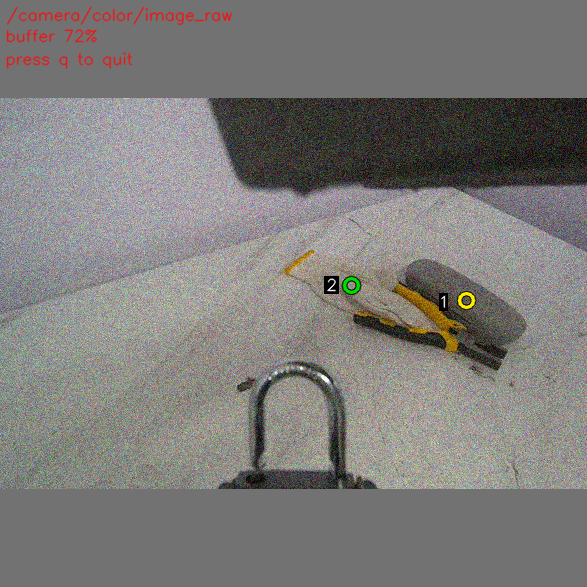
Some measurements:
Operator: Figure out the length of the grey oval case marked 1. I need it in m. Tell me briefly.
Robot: It comes to about 0.157 meters.
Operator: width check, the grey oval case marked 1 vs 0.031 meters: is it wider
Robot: Yes.
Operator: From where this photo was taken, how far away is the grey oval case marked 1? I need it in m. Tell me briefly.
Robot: 0.420 meters.
